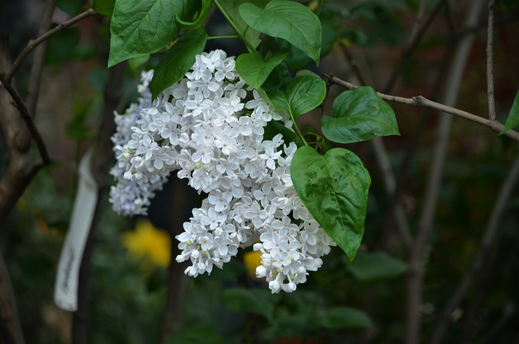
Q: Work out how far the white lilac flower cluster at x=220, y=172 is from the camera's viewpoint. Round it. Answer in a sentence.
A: The camera sees the white lilac flower cluster at x=220, y=172 at a depth of 49 centimeters.
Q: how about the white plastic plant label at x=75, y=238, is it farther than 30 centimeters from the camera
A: Yes.
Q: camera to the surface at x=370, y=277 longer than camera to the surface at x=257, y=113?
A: Yes.
